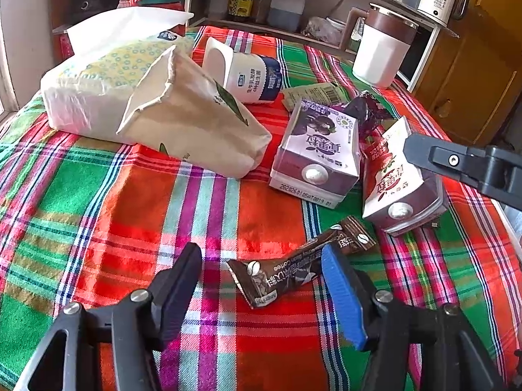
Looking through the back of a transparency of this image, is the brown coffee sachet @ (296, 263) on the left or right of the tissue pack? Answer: Left
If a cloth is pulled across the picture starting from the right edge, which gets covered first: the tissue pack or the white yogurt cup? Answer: The white yogurt cup
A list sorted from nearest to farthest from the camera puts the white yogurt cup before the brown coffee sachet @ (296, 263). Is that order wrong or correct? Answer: Wrong
